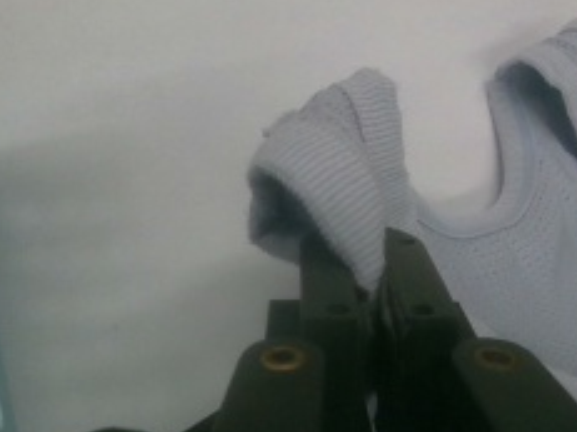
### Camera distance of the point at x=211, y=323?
around 6.6 inches

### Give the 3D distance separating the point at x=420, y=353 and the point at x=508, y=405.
around 0.6 inches

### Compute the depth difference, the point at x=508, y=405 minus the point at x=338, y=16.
around -6.4 inches

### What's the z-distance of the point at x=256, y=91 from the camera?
around 8.0 inches

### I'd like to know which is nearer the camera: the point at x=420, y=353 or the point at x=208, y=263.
the point at x=420, y=353

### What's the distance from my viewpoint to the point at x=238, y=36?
around 8.2 inches

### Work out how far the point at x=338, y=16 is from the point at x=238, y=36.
around 1.7 inches

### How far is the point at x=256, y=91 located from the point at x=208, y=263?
around 2.7 inches

